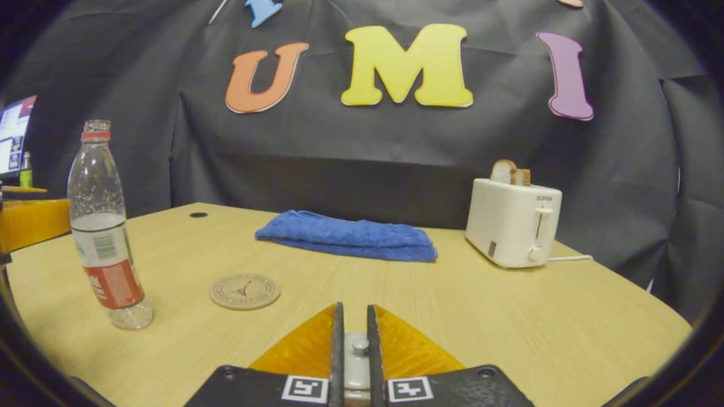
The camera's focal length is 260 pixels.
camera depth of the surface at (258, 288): 11.3 in
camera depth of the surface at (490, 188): 18.3 in
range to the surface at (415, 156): 23.8 in
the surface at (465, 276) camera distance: 14.6 in
